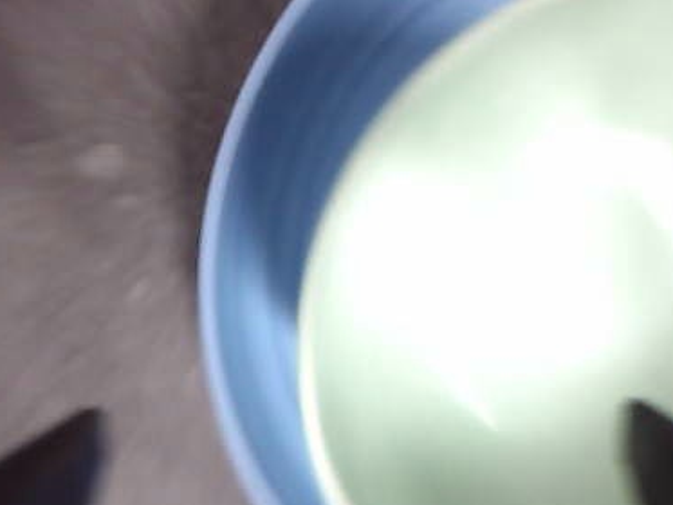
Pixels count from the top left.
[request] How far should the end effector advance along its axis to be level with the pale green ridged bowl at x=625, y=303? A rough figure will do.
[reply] 0.08 m
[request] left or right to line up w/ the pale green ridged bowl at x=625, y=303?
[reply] Right
